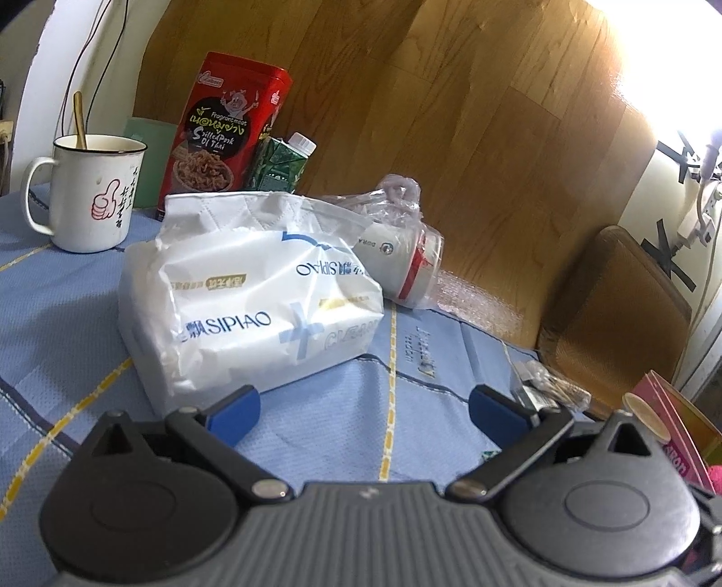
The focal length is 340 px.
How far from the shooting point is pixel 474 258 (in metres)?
0.46

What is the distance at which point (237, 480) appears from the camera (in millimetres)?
62

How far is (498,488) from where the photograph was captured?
0.197ft

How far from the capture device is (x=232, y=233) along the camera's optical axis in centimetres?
15.0

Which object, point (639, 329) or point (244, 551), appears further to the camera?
point (639, 329)

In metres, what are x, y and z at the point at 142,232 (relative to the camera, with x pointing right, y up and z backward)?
(-0.216, 0.074, -0.263)

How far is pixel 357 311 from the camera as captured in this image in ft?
0.71

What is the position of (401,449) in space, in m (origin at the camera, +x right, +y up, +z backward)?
(0.019, -0.082, -0.186)

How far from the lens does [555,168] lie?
38.5cm

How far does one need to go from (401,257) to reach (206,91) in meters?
0.27

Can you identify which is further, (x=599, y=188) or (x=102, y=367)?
(x=599, y=188)

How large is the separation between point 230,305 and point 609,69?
56.4 cm

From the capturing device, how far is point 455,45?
12.60 inches

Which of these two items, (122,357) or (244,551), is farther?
(122,357)

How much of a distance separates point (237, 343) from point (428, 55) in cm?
40.6

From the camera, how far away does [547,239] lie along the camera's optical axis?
43.7 cm

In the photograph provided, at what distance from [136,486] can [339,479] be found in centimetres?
11.5

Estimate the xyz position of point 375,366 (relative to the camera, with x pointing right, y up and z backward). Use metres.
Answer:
(0.004, -0.041, -0.246)

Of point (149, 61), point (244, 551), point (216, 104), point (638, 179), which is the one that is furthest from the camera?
point (638, 179)

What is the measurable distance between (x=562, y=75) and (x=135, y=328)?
20.95 inches

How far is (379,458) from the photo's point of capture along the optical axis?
0.17 metres

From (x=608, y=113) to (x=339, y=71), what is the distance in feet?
1.26

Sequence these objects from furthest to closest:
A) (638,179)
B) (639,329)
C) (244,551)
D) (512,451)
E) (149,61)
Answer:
(639,329) > (638,179) > (149,61) > (512,451) > (244,551)
